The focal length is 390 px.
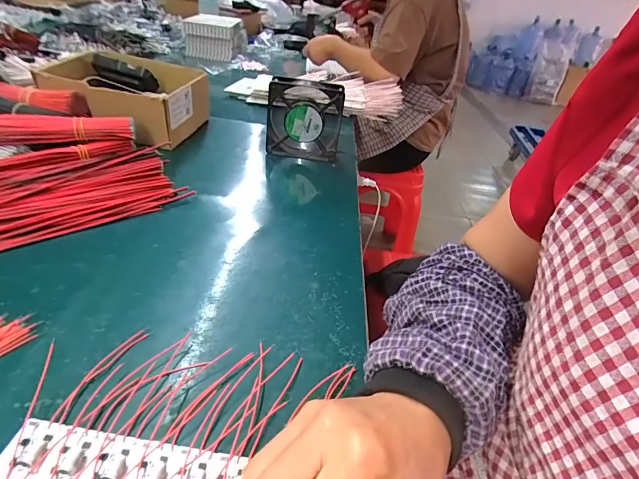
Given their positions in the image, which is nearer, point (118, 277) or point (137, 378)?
point (137, 378)

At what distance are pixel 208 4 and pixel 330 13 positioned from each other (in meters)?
0.55

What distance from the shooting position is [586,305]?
0.19m

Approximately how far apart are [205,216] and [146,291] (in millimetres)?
138

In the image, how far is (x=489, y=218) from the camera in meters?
0.36

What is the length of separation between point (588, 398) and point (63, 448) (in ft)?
1.00

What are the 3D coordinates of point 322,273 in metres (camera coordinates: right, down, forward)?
(0.003, 0.037, 0.425)

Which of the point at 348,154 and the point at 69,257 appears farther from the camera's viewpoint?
the point at 348,154

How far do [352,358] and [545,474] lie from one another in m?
0.15

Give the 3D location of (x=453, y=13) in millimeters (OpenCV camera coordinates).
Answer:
(358, -604, 1046)

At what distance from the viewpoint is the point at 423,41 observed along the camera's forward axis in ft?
3.35

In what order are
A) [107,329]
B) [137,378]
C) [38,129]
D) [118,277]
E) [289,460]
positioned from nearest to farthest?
1. [289,460]
2. [137,378]
3. [107,329]
4. [118,277]
5. [38,129]

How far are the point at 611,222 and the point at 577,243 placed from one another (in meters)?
0.02

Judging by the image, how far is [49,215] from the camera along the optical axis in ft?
1.41

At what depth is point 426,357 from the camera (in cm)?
25.7

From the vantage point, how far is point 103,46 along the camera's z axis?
113.0 centimetres

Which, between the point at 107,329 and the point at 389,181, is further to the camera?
the point at 389,181

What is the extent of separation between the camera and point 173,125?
662mm

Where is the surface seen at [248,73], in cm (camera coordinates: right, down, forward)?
(-19.6, -46.1, 108.6)

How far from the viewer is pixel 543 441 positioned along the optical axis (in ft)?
0.73

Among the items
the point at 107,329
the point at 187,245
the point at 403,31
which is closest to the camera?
the point at 107,329

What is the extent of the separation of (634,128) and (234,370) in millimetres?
298

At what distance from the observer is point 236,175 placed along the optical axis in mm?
611
